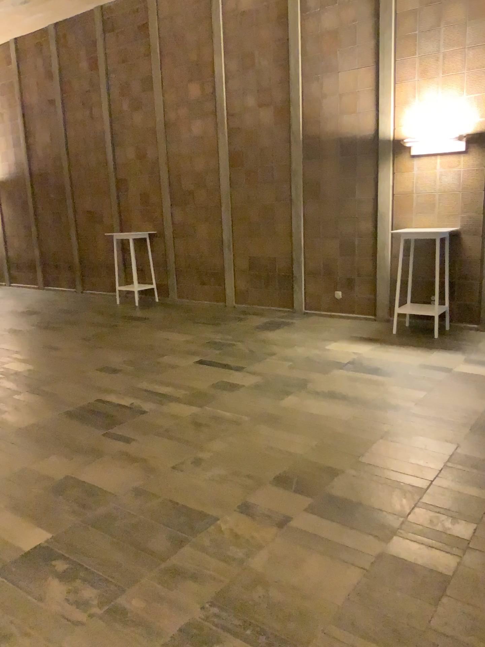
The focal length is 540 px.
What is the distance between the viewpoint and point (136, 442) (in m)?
3.57

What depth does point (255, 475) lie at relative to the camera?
3072 millimetres

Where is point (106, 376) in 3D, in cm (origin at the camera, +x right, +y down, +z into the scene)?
(-123, 55, 488)

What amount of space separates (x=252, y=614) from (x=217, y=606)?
142 millimetres

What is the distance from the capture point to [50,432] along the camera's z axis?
12.4 feet

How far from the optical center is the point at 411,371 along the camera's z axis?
15.8ft

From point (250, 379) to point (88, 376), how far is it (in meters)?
1.47

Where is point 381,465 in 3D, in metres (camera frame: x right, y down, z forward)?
(0.82, 0.87, 3.13)

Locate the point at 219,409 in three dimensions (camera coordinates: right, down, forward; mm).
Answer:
(-166, 711, 4102)

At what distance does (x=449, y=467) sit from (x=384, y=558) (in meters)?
0.95

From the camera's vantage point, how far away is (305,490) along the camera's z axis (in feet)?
9.48

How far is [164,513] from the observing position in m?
2.73

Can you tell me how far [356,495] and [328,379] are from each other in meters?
1.91

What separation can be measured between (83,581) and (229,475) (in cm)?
105

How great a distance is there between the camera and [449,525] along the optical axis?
2.54m

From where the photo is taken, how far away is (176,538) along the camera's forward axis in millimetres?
2521

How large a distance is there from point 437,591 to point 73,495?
1.88m

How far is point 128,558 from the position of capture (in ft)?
7.82
